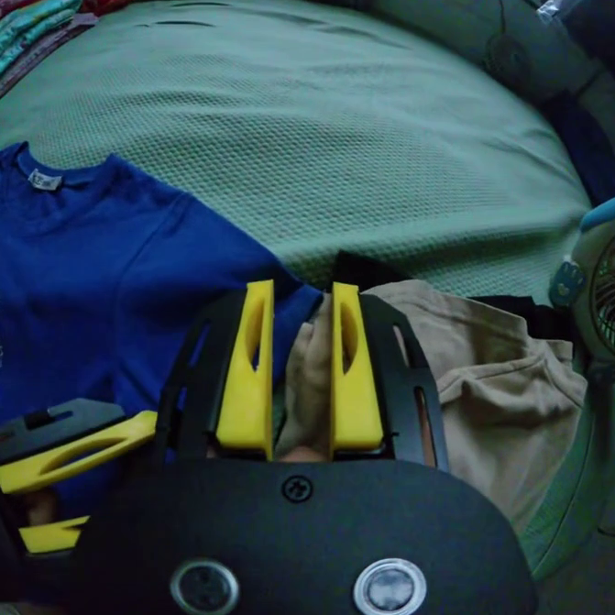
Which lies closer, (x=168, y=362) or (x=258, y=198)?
(x=168, y=362)

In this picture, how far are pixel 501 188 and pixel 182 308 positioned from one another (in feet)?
1.482

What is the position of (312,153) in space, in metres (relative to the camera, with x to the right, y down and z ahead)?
(0.006, -0.162, 0.240)

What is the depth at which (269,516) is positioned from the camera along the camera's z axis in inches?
1.65

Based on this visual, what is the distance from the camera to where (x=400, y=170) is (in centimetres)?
25.7

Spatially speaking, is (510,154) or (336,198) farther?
(510,154)

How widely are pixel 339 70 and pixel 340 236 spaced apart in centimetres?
35.8

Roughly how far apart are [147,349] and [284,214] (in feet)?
0.520

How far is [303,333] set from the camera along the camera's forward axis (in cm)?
14.7

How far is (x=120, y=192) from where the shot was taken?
19.1cm

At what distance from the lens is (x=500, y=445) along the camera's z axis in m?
0.145

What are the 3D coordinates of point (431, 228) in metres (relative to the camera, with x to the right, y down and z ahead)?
(0.117, -0.073, 0.217)

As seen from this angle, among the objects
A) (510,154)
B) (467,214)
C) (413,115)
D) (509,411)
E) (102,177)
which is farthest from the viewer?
(510,154)

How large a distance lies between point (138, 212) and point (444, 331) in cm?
26.8

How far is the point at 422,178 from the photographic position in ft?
0.858

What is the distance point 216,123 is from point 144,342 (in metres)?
0.237

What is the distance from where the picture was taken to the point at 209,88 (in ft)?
0.805

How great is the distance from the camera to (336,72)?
31.6 cm

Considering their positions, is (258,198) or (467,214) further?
(467,214)

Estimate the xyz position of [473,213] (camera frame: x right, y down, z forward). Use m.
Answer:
(0.203, -0.113, 0.261)

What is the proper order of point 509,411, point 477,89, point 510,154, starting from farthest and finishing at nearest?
point 477,89 → point 510,154 → point 509,411

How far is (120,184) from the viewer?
191 mm

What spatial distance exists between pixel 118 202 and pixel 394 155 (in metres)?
0.303
